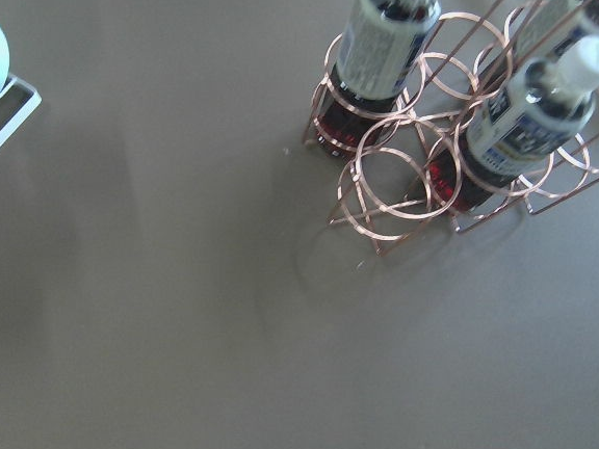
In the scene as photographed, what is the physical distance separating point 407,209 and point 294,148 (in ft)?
0.433

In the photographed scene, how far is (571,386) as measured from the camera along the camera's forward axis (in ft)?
1.529

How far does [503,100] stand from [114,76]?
0.370 m

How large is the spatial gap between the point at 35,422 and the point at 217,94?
34.5 cm

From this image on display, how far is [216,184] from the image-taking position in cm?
47.6

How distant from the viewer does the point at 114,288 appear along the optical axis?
43.0 cm

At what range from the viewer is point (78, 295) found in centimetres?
42.3

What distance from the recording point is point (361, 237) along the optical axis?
1.584 feet

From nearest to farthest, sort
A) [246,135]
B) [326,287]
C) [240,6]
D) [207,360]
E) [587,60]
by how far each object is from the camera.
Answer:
1. [587,60]
2. [207,360]
3. [326,287]
4. [246,135]
5. [240,6]

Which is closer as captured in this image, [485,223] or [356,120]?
[356,120]

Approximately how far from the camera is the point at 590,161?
0.553 metres

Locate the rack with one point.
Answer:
[346,182]

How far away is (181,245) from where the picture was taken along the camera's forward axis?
0.452 m

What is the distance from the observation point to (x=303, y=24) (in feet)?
1.801

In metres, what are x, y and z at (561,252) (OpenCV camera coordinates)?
(0.274, 0.029, 0.511)

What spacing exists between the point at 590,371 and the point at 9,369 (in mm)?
530

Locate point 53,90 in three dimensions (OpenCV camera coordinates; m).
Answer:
(-0.245, -0.133, 0.479)
